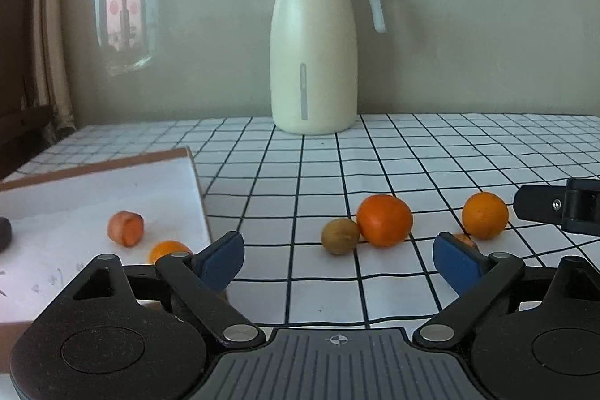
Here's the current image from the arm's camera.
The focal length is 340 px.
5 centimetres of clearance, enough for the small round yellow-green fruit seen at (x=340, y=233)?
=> yep
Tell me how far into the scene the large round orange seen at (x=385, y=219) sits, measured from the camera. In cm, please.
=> ~23.5 centimetres
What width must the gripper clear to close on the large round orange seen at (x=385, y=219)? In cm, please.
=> ~4.2 centimetres
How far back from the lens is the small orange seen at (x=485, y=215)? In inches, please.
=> ~9.5 inches
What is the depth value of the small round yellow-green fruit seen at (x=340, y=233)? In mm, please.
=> ~233 millimetres
